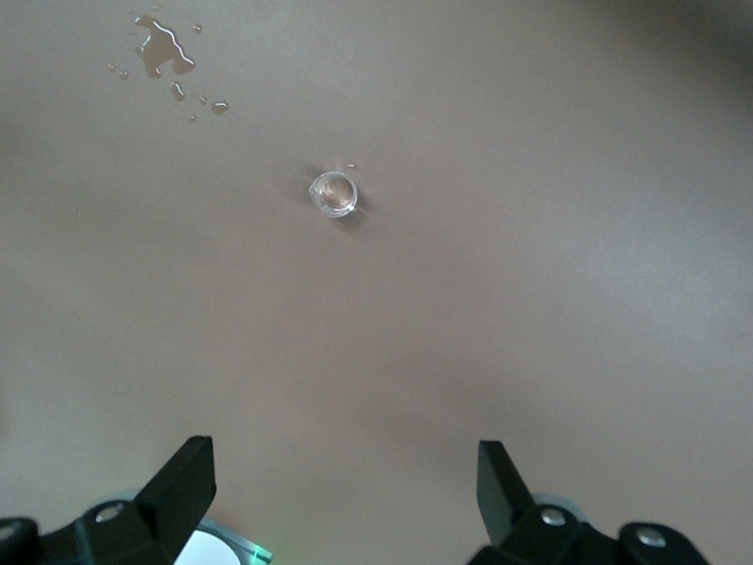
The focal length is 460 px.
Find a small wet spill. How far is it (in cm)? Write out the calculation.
Pixel: (160, 47)
Opposite edges: (141, 55), (177, 38)
Size in pixels = sqrt((177 - 141)^2 + (55 - 38)^2) = 40 px
True size ≈ 4.7 cm
Depth = focal length * true size / size in pixels = 460 * 4.7 / 40 = 54.0 cm
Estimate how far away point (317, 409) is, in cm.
60.4
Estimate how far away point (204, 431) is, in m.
0.62
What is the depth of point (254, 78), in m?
0.52
